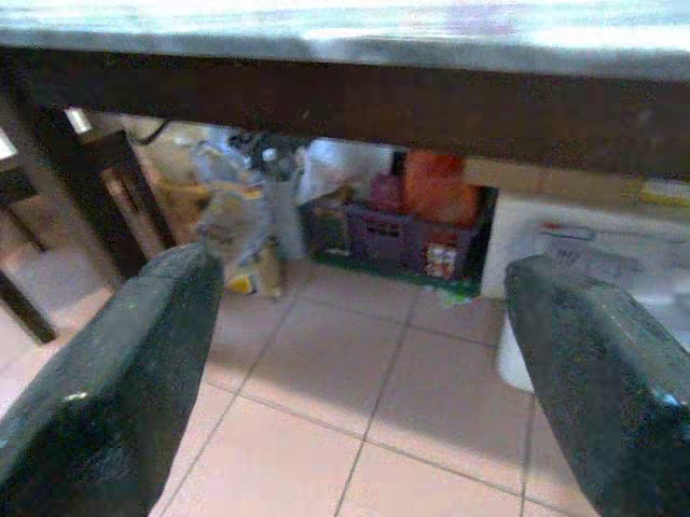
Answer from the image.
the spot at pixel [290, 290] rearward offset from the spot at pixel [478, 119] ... 794 mm
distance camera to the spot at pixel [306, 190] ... 1012 mm
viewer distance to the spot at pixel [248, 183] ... 894 mm
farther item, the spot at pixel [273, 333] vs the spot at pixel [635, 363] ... the spot at pixel [273, 333]
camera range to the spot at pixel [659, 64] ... 220 mm
